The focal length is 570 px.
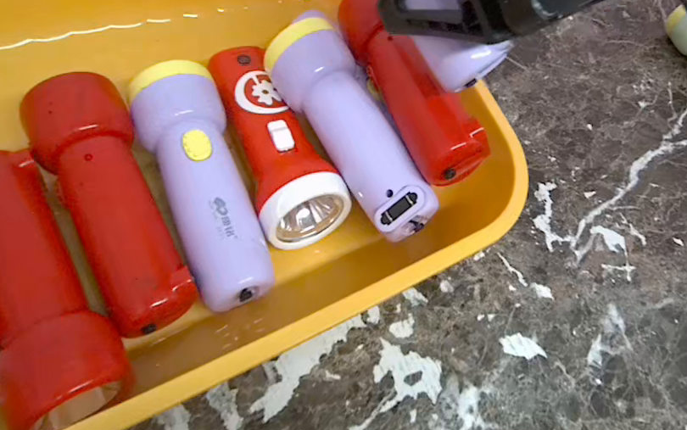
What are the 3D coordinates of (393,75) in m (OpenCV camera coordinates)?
(0.028, -0.070, 0.300)

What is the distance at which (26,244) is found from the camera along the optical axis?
0.266 m

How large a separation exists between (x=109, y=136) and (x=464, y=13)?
7.26 inches

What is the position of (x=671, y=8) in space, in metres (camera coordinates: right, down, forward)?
(0.319, -0.187, 0.500)

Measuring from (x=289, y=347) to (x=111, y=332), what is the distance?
8.0 centimetres

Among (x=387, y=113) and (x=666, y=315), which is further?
(x=666, y=315)

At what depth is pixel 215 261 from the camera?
277 mm

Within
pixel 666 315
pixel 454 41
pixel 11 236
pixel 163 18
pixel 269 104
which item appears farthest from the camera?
pixel 163 18

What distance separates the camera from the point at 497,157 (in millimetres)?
298

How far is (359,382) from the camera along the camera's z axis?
0.298m

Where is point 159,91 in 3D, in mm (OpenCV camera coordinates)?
(-91, -60, 302)

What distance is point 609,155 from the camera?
39.8 cm

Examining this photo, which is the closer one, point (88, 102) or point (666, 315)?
point (88, 102)

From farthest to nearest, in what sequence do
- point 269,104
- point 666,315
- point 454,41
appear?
point 666,315 → point 269,104 → point 454,41

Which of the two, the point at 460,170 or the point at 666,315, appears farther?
the point at 666,315

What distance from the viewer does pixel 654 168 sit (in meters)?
0.400

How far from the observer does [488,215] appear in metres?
0.285

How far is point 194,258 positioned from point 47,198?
8.0 centimetres

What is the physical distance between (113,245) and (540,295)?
0.758 feet

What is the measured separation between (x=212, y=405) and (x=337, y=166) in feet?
0.399

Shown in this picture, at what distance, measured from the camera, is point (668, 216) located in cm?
38.1

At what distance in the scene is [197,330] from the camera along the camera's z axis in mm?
290

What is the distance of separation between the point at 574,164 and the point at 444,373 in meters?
0.178
